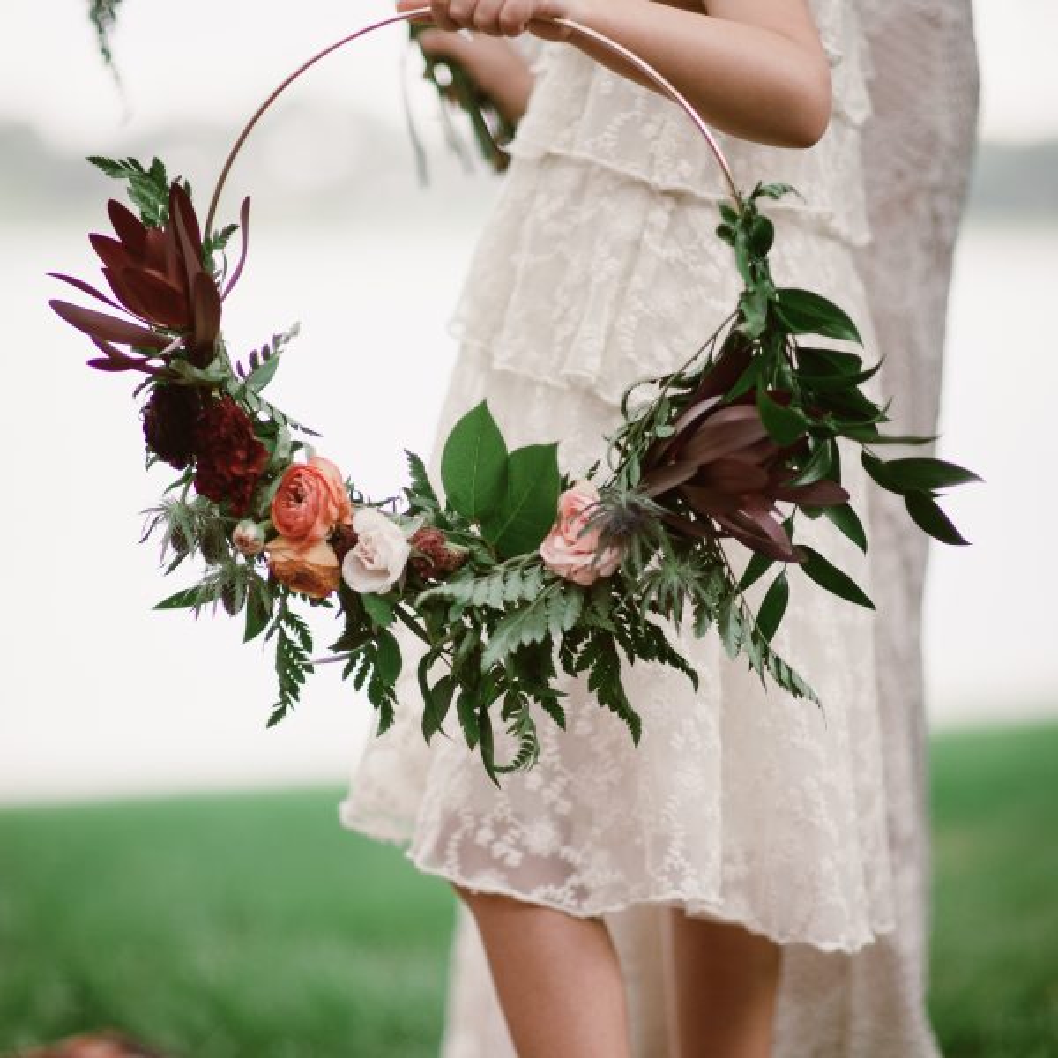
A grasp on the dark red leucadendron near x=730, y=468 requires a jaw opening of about 0.10 meters.
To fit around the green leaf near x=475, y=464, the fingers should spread 0.04 meters.
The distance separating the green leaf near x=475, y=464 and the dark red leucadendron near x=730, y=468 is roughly 0.15 meters.
